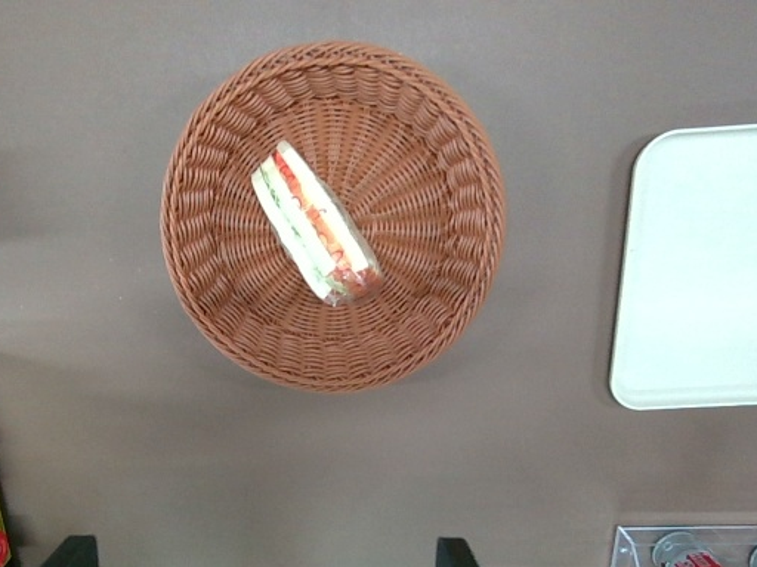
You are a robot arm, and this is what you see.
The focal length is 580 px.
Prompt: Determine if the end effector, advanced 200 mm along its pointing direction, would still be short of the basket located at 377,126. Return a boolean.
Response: true

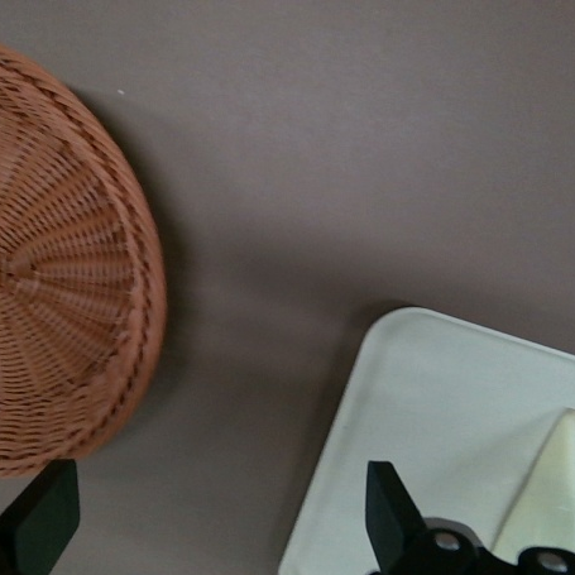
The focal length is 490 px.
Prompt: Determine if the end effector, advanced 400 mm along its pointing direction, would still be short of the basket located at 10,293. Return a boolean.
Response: false

